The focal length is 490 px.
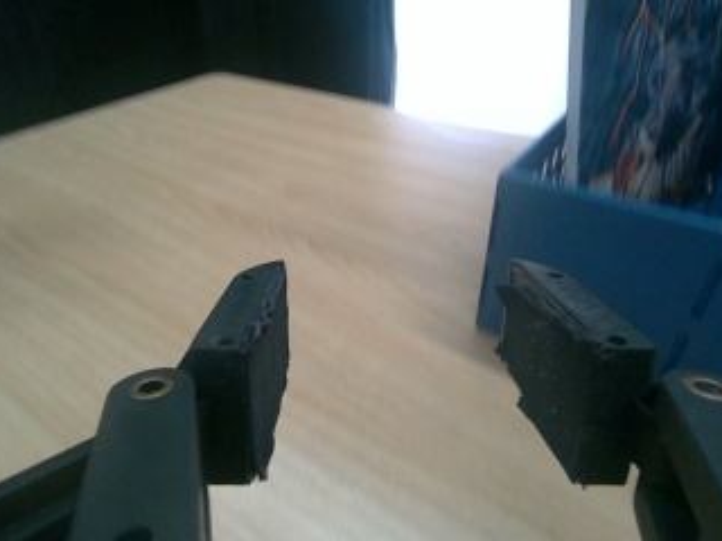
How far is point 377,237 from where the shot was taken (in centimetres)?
32.7

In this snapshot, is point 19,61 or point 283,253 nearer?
point 283,253

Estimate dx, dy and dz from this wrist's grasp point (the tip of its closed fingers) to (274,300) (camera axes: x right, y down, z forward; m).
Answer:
(-0.023, -0.003, -0.026)

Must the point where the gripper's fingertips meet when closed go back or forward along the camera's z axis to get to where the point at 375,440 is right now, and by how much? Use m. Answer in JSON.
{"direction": "forward", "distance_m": 0.089}

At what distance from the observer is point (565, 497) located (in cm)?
18.1

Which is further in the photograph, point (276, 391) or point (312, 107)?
point (312, 107)

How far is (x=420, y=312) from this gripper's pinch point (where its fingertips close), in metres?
0.16

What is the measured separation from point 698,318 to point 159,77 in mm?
1465

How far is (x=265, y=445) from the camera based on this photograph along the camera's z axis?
3.18 inches

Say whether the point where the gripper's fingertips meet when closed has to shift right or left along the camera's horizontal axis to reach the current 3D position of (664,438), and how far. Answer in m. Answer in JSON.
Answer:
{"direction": "right", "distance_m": 0.032}

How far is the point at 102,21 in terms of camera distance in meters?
1.17

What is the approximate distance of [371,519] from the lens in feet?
0.57

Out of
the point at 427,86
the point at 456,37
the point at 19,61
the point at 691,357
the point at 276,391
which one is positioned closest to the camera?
the point at 276,391

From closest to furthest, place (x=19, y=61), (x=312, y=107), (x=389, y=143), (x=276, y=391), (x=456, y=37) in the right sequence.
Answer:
(x=276, y=391), (x=389, y=143), (x=312, y=107), (x=19, y=61), (x=456, y=37)

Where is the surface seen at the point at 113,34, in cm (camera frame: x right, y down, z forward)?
(-61.7, -58.9, 120.7)

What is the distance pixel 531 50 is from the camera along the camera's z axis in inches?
62.74

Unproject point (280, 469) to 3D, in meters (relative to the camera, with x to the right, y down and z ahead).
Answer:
(-0.032, 0.079, 0.192)

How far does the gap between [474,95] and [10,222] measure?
167.9 centimetres

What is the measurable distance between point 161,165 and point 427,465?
35.5 centimetres

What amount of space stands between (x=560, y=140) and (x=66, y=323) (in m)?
0.28

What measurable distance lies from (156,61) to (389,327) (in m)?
1.35

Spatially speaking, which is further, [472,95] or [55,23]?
[472,95]

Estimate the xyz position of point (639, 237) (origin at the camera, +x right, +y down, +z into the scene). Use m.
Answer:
(0.104, -0.012, 0.183)

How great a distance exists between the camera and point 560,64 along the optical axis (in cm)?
156.8

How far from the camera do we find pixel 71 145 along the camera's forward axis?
0.48 m

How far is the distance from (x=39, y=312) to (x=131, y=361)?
79 mm

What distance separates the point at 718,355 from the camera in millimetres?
186
